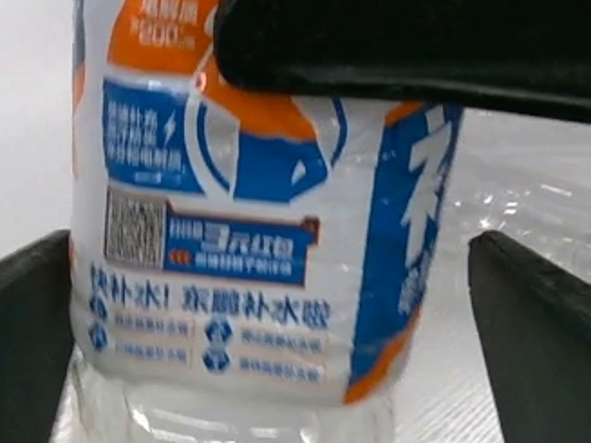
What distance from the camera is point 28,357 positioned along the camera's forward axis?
12.5cm

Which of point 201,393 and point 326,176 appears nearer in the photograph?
point 326,176

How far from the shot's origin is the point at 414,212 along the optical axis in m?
0.115

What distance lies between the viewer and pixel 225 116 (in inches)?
4.15

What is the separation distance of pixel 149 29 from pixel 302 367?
0.203 feet

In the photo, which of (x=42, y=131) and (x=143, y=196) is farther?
(x=42, y=131)

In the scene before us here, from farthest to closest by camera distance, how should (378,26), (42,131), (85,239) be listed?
(42,131), (85,239), (378,26)

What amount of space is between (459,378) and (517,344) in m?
0.265

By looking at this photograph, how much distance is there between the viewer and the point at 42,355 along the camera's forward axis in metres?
0.132

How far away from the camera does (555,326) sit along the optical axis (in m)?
0.103

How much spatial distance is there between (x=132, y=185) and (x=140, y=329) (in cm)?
2.6

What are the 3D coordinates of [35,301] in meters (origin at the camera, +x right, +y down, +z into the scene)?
(-0.047, 0.014, 0.128)

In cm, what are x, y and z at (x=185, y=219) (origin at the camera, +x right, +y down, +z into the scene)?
(-1.7, 0.0, 11.3)

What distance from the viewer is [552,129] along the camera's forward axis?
0.430m

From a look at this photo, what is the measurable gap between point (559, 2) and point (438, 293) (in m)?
0.308

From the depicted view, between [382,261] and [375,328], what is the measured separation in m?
0.013

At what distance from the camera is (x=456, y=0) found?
92 millimetres

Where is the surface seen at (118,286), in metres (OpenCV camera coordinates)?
(-0.029, 0.011, 0.119)

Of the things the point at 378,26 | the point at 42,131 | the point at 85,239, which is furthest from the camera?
the point at 42,131

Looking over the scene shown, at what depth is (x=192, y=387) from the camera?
0.420ft

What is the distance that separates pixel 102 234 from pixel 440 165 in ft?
0.184

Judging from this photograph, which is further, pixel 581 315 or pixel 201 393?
pixel 201 393

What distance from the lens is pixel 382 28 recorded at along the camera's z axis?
0.094 meters
